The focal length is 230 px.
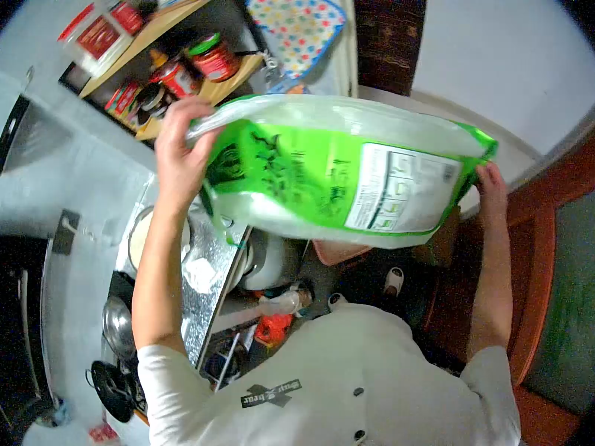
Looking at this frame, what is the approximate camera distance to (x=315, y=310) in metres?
1.38

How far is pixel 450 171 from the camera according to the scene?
306 mm

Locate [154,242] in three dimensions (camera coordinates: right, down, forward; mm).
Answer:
(-189, 24, 259)

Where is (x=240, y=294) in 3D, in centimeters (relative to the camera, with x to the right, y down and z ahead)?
(-28.2, 35.7, 107.4)

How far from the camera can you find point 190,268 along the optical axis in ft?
2.41

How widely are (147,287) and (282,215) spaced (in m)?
0.27

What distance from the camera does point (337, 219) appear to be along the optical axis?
1.178 feet

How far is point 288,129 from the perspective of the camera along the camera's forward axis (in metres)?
0.27

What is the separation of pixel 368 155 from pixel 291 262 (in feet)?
3.11

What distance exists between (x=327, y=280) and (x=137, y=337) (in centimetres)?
114.0

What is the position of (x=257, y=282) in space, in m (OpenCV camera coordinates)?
(-0.182, 0.275, 1.014)

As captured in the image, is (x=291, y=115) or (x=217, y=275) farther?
(x=217, y=275)

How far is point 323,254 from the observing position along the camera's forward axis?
3.943 ft

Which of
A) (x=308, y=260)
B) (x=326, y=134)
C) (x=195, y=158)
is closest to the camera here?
(x=195, y=158)

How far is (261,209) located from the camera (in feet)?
1.42

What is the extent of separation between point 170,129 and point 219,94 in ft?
1.03

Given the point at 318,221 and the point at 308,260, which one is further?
the point at 308,260

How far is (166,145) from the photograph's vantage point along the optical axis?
0.22 metres

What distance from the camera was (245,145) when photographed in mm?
311

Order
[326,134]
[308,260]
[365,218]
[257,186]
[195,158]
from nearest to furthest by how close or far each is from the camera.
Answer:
[195,158]
[326,134]
[365,218]
[257,186]
[308,260]

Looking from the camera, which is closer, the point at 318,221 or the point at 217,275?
the point at 318,221

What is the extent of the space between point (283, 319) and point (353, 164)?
1.15m

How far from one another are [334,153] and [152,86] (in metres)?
0.46
